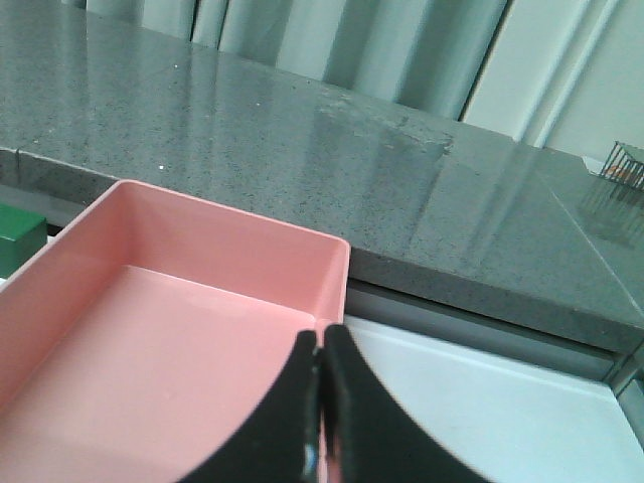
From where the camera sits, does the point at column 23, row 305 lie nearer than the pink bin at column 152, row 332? Yep
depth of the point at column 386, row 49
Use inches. 42.0 inches
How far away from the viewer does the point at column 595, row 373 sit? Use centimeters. 58.6 centimeters
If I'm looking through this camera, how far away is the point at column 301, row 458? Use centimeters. 6.6 centimeters
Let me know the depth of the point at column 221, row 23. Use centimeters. 104.6 centimeters
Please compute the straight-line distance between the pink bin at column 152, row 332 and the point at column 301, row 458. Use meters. 0.435 meters
